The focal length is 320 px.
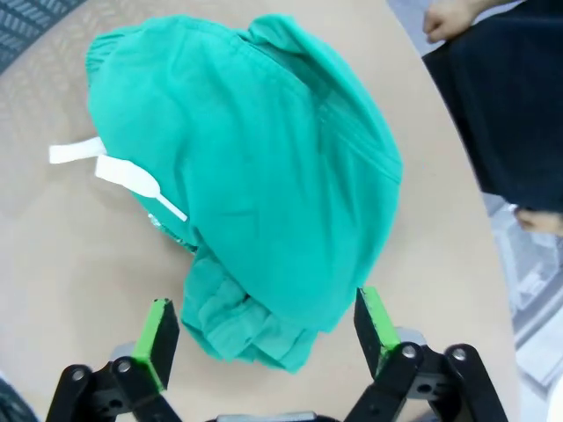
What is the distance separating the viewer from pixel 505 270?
120.9cm

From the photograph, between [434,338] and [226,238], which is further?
[434,338]

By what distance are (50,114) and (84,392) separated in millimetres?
251

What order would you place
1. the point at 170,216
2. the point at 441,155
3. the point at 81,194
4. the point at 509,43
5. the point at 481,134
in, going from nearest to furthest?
the point at 170,216 < the point at 81,194 < the point at 441,155 < the point at 509,43 < the point at 481,134

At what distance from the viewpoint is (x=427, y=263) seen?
0.289 meters

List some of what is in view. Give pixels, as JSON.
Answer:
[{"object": "white cord", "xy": [115, 168]}]

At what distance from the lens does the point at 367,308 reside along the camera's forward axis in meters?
0.119

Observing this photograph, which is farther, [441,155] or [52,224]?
[441,155]

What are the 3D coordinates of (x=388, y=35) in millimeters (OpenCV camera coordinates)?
(97, -167, 246)

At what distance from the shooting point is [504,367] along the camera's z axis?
343 millimetres

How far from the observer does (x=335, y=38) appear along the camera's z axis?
241 mm

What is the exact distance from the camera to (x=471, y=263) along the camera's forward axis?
298 millimetres

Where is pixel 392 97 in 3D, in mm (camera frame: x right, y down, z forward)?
(98, -108, 257)

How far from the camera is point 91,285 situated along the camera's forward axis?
0.251m

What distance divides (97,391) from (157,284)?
0.613 feet

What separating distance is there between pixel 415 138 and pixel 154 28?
0.751ft

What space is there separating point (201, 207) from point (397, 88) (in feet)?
0.683

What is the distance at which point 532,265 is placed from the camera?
1366 millimetres
